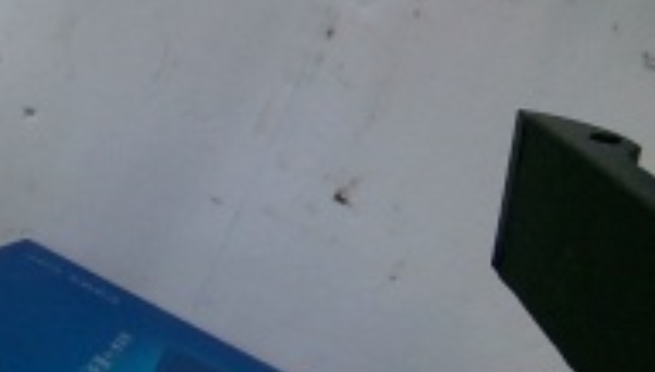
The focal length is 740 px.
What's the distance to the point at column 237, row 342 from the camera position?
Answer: 35.6 cm
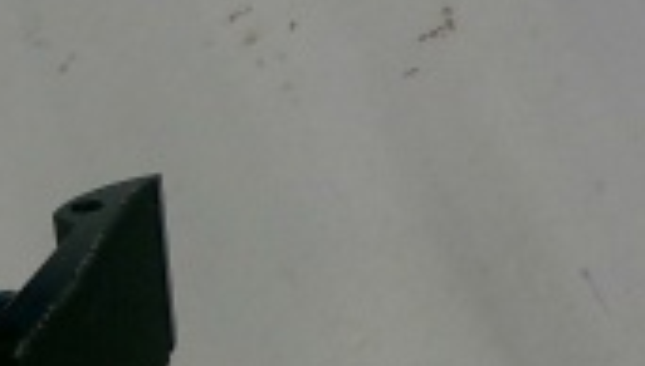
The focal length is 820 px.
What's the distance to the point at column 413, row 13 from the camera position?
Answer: 27.5 cm
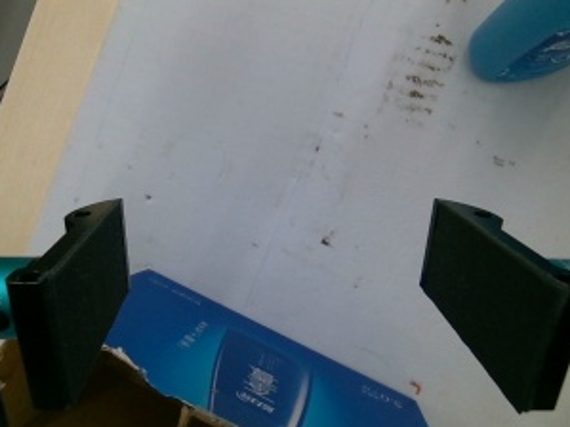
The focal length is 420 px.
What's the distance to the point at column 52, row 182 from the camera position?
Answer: 35.7 cm
